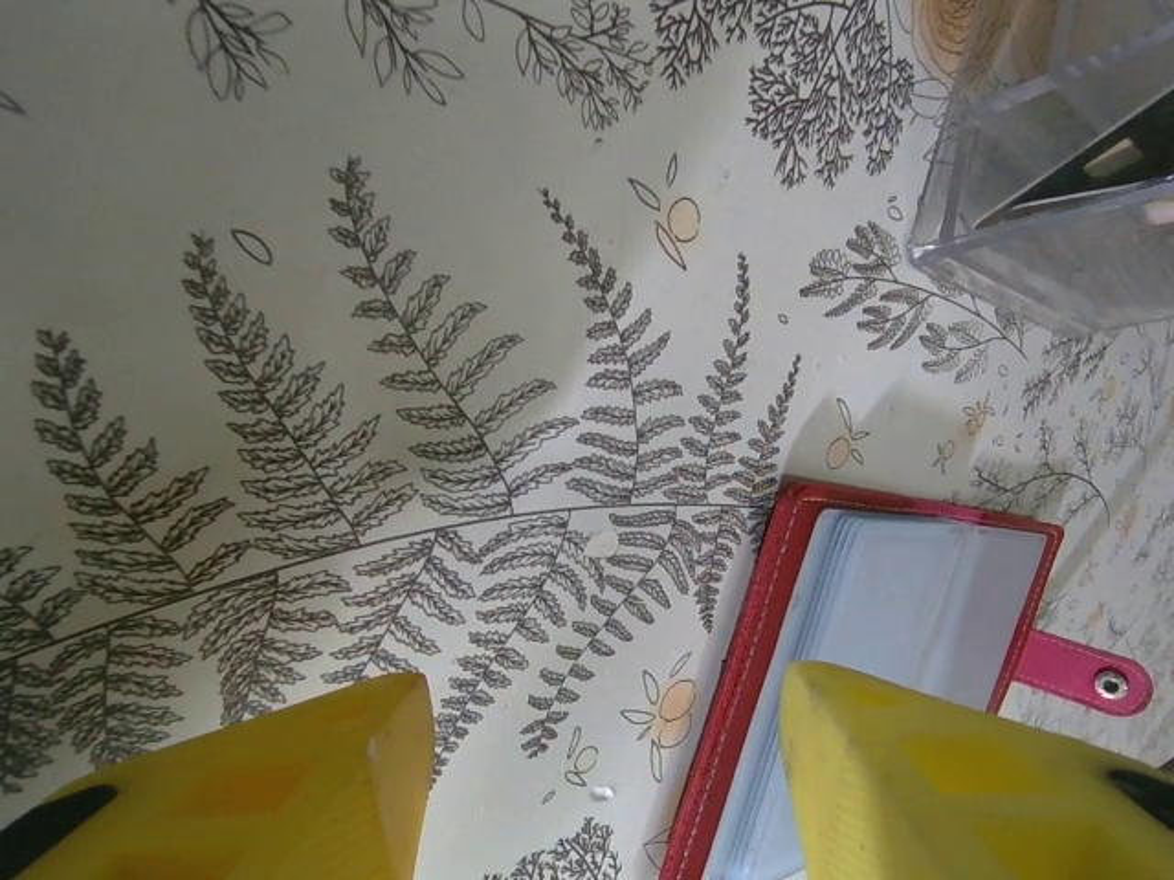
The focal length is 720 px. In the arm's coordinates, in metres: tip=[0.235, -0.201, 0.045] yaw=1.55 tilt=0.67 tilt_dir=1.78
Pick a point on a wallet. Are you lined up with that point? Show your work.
Wallet: at (914, 594)
Spot straight below the gripper: (487, 605)
Gap right in the picture ≈ 0.114 m
Gap up in the picture ≈ -0.034 m
Picture right, in the arm's axes = (cos(yaw), sin(yaw)) = (cos(1.55), sin(1.55)) = (0.021, 1.000)
Picture up, in the arm's axes = (-sin(yaw), cos(yaw)) = (-1.000, 0.021)
Move = gap right · picture right + gap up · picture up = 0.114 · (0.021, 1.000) + (-0.034) · (-1.000, 0.021) = (0.036, 0.113) m
Target = tip + move = (0.235, -0.201) + (0.036, 0.113) = (0.271, -0.088) m
Length of the move = √(0.036² + 0.113²) = 0.119 m
Lined up (within 0.02 m)? 0.119 ≥ 0.02, so no
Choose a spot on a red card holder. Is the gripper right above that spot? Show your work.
Red card holder: at (1107, 682)
Spot straight below the gripper: (487, 605)
Gap right in the picture ≈ 0.226 m
Gap up in the picture ≈ -0.102 m
Picture right, in the arm's axes = (cos(yaw), sin(yaw)) = (cos(1.55), sin(1.55)) = (0.021, 1.000)
Picture up, in the arm's axes = (-sin(yaw), cos(yaw)) = (-1.000, 0.021)
Move = gap right · picture right + gap up · picture up = 0.226 · (0.021, 1.000) + (-0.102) · (-1.000, 0.021) = (0.107, 0.224) m
Target = tip + move = (0.235, -0.201) + (0.107, 0.224) = (0.342, 0.023) m
Length of the move = √(0.107² + 0.224²) = 0.248 m
Lined up (within 0.02 m)? 0.248 ≥ 0.02, so no
